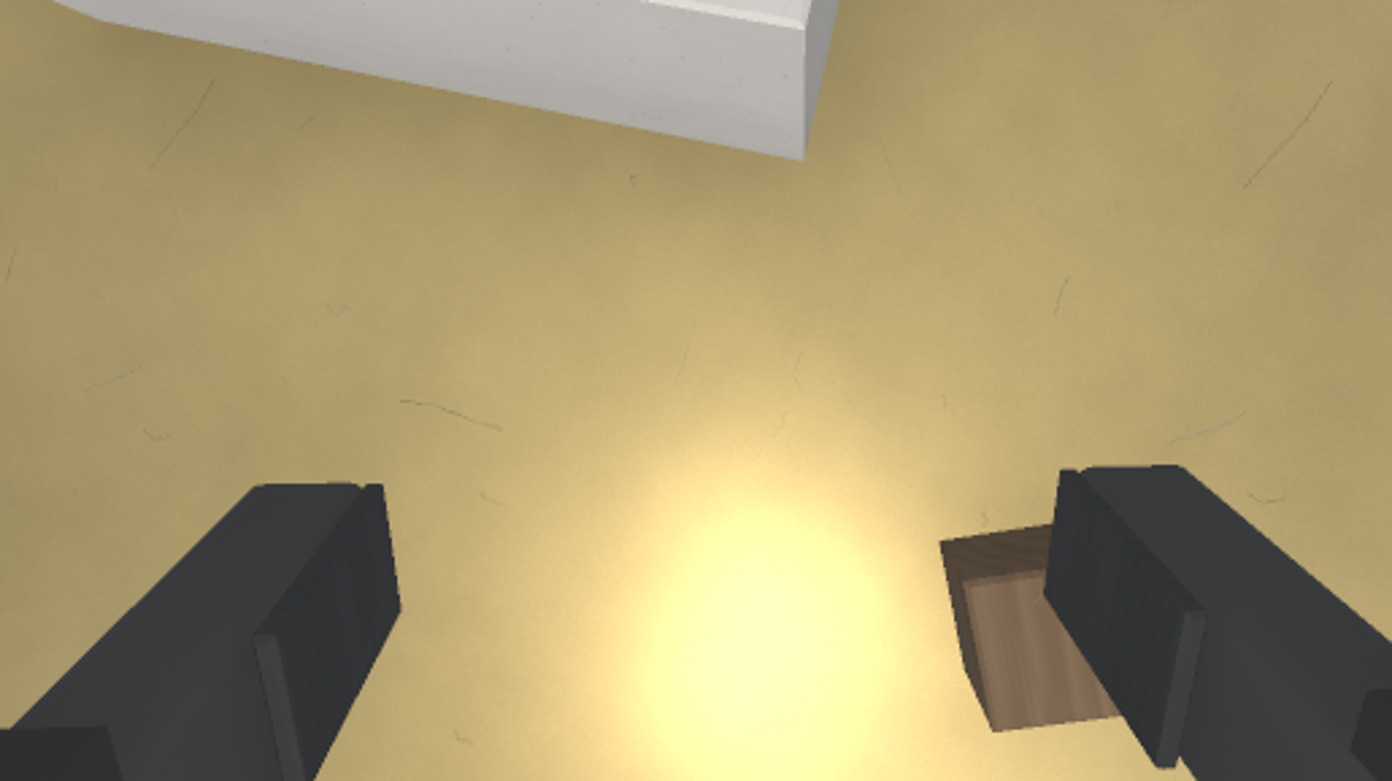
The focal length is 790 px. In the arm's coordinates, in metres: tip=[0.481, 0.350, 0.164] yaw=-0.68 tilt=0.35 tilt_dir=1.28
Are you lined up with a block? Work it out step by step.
Block: pixel (1017, 633)
Where the gripper would land: (762, 429)
Gap right in the image ≈ 0.049 m
Gap up in the image ≈ -0.034 m
Image right, in the arm's axes = (cos(yaw), sin(yaw)) = (cos(-0.68), sin(-0.68)) = (0.778, -0.629)
Image up, in the arm's axes = (-sin(yaw), cos(yaw)) = (0.629, 0.778)
Move = gap right × image right + gap up × image up = 0.049 × (0.778, -0.629) + (-0.034) × (0.629, 0.778) = (0.017, -0.057) m
Goal = tip + move = (0.481, 0.350) + (0.017, -0.057) = (0.498, 0.293) m
Distance to move = √(0.017² + (-0.057)²) = 0.059 m
Lined up (within 0.02 m)? 0.059 ≥ 0.02, so no
